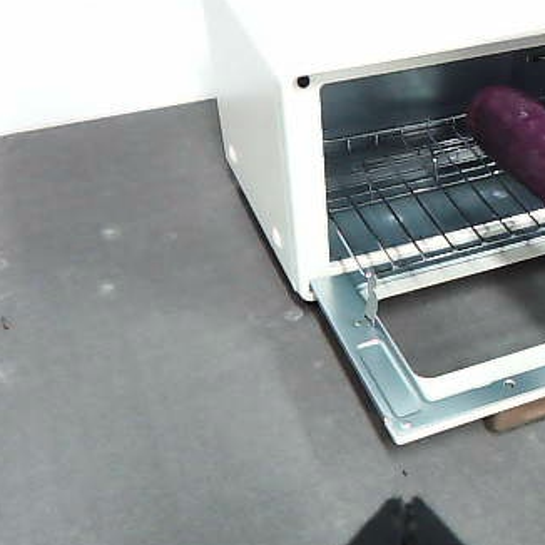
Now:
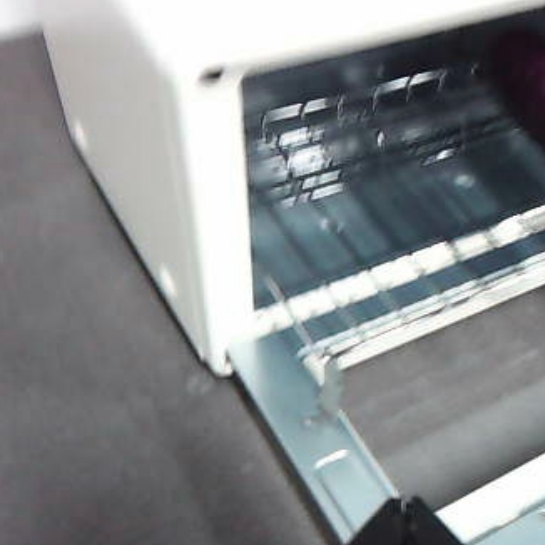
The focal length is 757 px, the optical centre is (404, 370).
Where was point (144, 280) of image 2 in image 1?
[265, 252]
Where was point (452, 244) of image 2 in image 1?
[478, 228]
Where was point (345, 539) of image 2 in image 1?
[371, 388]
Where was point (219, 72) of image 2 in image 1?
[307, 81]
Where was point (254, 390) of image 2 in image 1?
[326, 307]
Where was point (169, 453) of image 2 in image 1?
[269, 353]
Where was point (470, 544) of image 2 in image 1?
[454, 396]
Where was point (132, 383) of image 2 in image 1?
[250, 311]
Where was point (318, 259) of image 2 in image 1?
[380, 234]
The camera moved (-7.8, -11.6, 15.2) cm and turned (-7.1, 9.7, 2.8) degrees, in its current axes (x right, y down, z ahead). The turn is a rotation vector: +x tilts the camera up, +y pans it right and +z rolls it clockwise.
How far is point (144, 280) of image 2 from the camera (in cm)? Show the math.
In image 1: (265, 252)
Lens distortion: small
With the camera's turn undone = (265, 252) rotated by (7.1, -9.7, -2.8) degrees = (112, 156)
Parallax in y = 156 - 280 = -124 px
Pixels from centre = 156 - 370 = -214 px
Depth = (focal length * move down - pixels from centre * move ahead) / parallax = (757 * (-11.6) - (-214) * 15.2) / (-124) = (-8781.2 - (-3252.8)) / (-124) = -5528.4 / (-124) = 44.6 cm
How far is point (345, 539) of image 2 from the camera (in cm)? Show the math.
In image 1: (371, 388)
Lens distortion: small
With the camera's turn undone = (371, 388) rotated by (7.1, -9.7, -2.8) degrees = (238, 298)
Parallax in y = 298 - 539 = -241 px
Pixels from centre = 298 - 370 = -72 px
Depth = (focal length * move down - pixels from centre * move ahead) / parallax = (757 * (-11.6) - (-72) * 15.2) / (-241) = (-8781.2 - (-1094.4)) / (-241) = -7686.8 / (-241) = 31.9 cm
